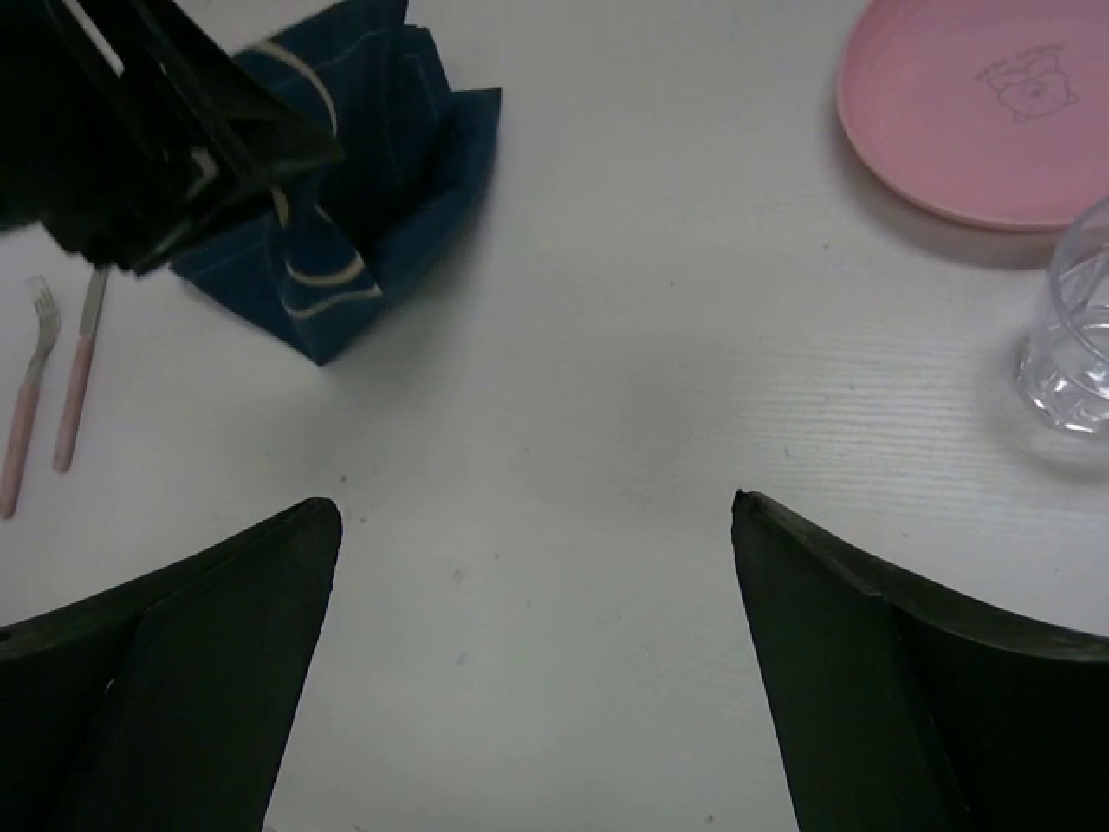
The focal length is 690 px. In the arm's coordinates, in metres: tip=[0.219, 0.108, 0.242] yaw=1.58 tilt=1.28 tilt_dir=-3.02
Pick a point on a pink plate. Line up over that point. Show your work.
Pink plate: pixel (976, 99)
Spot straight below the gripper: (707, 614)
Offset right in the image ≈ 0.173 m
Offset up in the image ≈ 0.262 m
Image right, in the arm's axes = (cos(yaw), sin(yaw)) = (cos(1.58), sin(1.58)) = (-0.009, 1.000)
Image up, in the arm's axes = (-sin(yaw), cos(yaw)) = (-1.000, -0.009)
Move = offset right · image right + offset up · image up = 0.173 · (-0.009, 1.000) + 0.262 · (-1.000, -0.009) = (-0.264, 0.171) m
New position = tip + move = (0.219, 0.108) + (-0.264, 0.171) = (-0.045, 0.279) m
Length of the move = √((-0.264)² + 0.171²) = 0.315 m
Lined up before moving (within 0.02 m)? 0.315 ≥ 0.02, so no
